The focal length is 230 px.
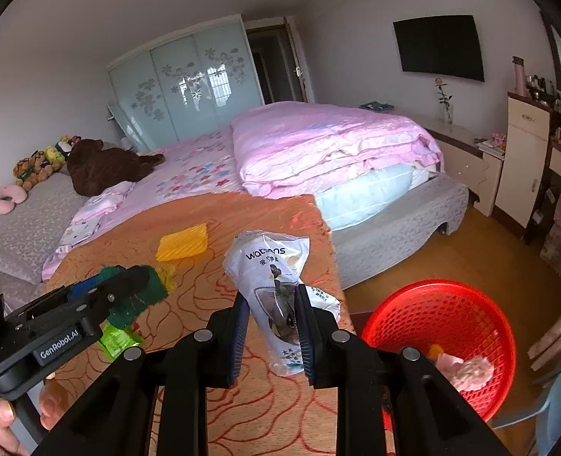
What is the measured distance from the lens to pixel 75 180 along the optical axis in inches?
44.05

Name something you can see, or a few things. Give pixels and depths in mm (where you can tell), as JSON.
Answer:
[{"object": "green wrapper", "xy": [116, 341], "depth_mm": 186}, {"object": "red mesh basket", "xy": [440, 328]}]

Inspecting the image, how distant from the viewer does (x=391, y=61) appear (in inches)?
67.55

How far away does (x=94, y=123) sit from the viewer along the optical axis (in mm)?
1989

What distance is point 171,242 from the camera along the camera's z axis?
1.065 ft

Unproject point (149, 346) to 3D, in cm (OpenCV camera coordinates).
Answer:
(-14.2, 12.9, 20.1)

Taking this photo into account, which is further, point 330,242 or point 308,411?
point 330,242

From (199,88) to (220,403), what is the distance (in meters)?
3.825

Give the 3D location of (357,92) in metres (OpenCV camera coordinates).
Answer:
(1.024, -1.803, 2.599)

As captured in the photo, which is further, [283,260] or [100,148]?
[100,148]

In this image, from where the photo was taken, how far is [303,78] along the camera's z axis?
3.324 meters

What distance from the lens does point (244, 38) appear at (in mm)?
2686

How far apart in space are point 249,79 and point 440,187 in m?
3.293

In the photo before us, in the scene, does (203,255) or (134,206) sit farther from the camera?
(134,206)

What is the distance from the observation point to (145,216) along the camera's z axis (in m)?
0.496

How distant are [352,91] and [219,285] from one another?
326.1 centimetres

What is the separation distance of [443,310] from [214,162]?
3.826ft

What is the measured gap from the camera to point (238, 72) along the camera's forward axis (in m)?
2.989
